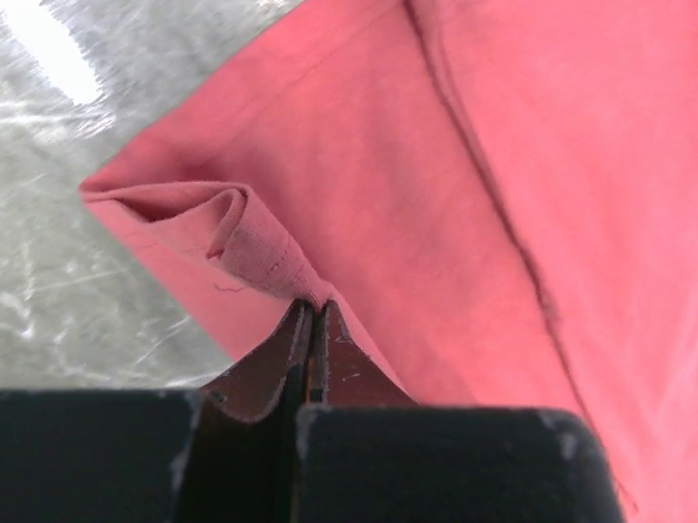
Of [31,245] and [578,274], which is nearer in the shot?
[31,245]

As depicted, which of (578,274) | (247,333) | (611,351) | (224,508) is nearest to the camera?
(224,508)

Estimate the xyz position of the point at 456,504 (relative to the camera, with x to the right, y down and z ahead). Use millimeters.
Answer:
(7, 15, 30)

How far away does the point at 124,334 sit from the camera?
213mm

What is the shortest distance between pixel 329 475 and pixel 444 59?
0.188m

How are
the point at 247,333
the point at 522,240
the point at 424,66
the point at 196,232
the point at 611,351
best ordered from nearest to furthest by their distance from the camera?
the point at 196,232, the point at 424,66, the point at 247,333, the point at 522,240, the point at 611,351

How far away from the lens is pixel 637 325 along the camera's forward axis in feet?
0.941

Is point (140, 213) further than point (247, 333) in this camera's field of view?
No

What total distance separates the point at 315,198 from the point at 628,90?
14.8cm

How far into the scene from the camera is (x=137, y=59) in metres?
0.164

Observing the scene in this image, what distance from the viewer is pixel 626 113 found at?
0.223 metres

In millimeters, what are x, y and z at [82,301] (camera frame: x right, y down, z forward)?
(-112, 17, 201)

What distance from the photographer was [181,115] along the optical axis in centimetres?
17.3

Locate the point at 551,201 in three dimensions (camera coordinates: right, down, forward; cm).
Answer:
(9.6, -2.9, 23.3)

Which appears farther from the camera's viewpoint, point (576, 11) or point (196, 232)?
point (576, 11)

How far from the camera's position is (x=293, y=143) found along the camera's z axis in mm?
190

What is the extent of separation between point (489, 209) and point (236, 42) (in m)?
0.131

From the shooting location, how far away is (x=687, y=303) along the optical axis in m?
0.289

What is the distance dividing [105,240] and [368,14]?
133 mm

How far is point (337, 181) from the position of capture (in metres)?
0.203

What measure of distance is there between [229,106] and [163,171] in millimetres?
34

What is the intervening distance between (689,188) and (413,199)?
0.151 metres

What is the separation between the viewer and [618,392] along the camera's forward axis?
30.5 centimetres
